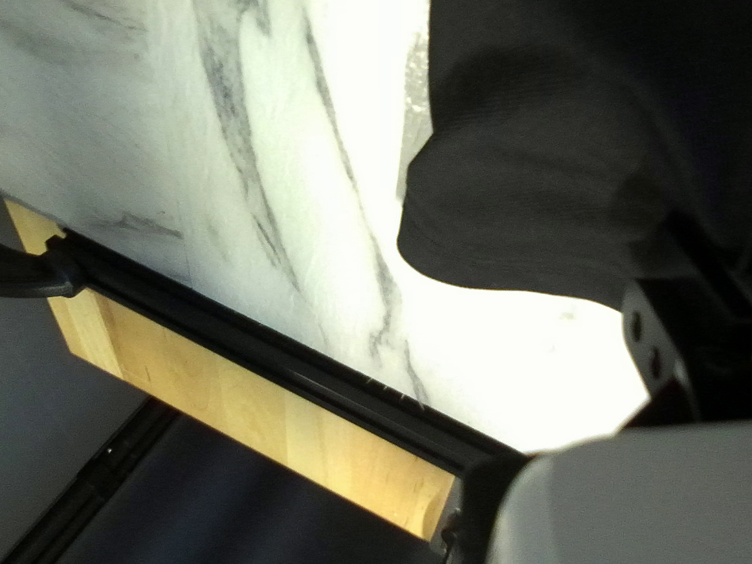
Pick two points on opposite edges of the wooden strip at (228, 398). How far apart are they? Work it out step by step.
Real size ~ 28.6 cm
Opposite edges: (50, 305), (441, 509)
Size in the image = sqrt((441 - 50)**2 + (509 - 305)**2) = 441 px
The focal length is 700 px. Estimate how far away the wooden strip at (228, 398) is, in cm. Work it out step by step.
Depth = focal length * real size / size in the image = 700 * 28.6 / 441 = 45.4 cm
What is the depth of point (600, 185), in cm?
16.9
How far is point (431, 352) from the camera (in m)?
0.289
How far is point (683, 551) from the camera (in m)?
0.065
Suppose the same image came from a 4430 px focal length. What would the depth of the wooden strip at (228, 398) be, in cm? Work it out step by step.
Depth = focal length * real size / size in the image = 4430 * 28.6 / 441 = 287.3 cm
